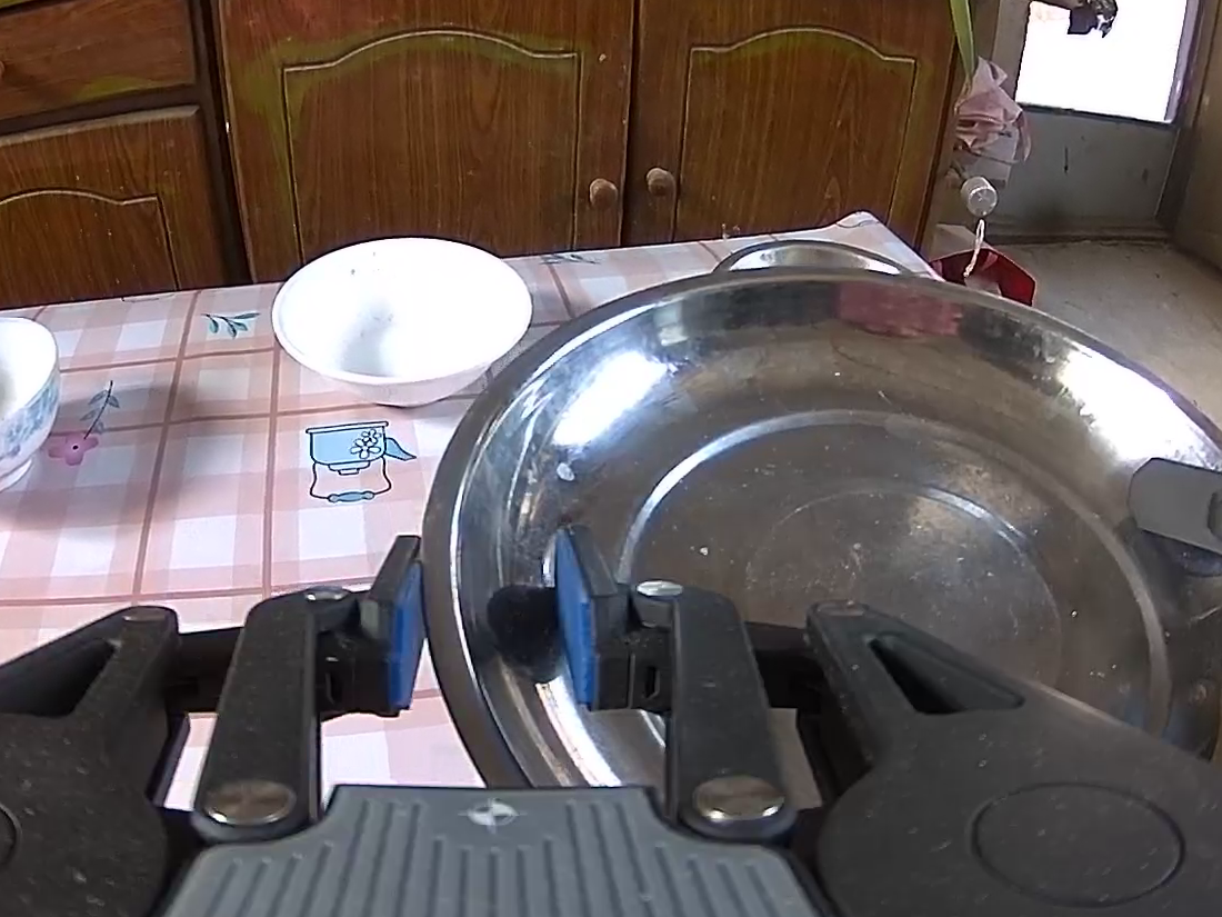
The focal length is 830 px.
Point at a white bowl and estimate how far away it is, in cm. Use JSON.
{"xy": [400, 321], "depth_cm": 54.3}
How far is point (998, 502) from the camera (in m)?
0.189
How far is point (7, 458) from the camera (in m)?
0.387
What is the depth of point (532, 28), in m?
0.696
